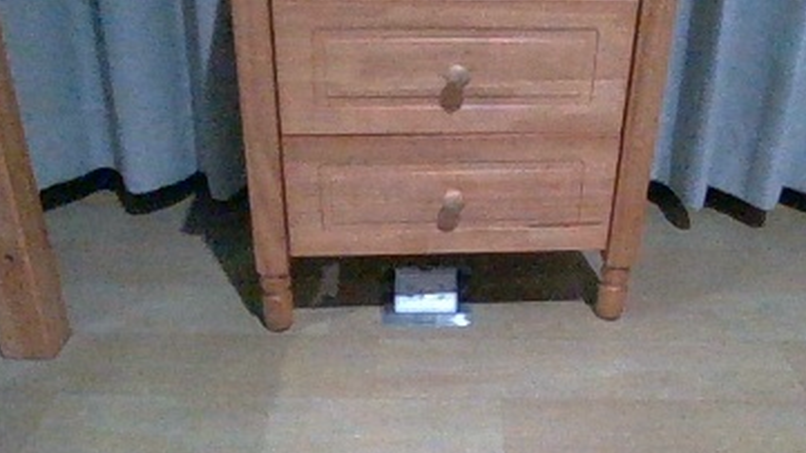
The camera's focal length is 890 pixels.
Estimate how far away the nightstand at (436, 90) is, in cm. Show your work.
Physical size: about 43.4 cm
Endpoints: (241, 97), (661, 83)
Apparent size = sqrt((661 - 241)^2 + (97 - 83)^2) = 420 px
Depth = focal length * physical size / apparent size = 890 * 43.4 / 420 = 92.0 cm
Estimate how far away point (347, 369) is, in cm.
104.1
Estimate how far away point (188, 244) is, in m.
1.291
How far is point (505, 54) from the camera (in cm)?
90.9
